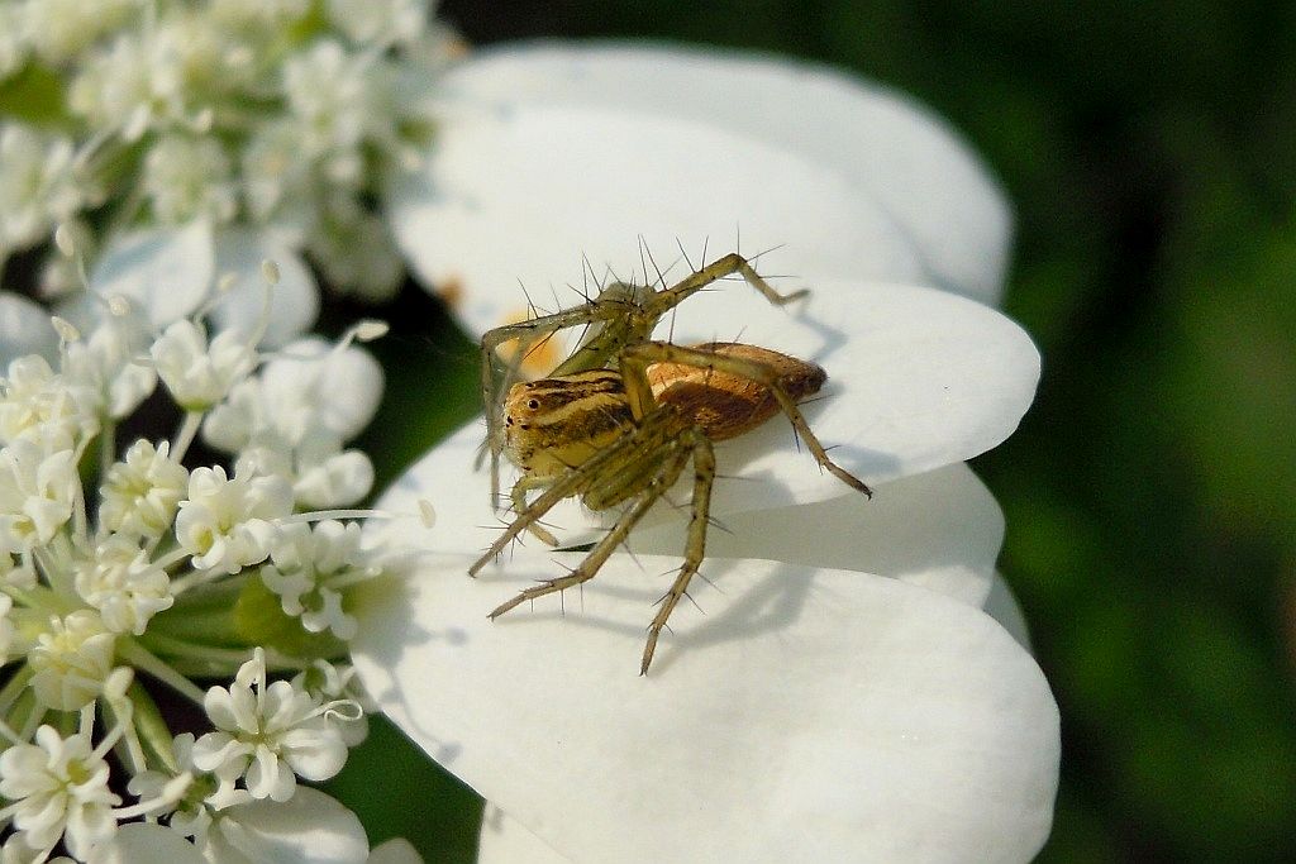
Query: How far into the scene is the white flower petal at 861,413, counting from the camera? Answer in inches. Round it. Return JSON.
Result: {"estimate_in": 2}
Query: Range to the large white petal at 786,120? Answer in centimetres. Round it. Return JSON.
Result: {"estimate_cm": 6}
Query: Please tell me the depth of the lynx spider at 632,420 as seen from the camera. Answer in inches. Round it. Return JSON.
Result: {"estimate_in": 2}
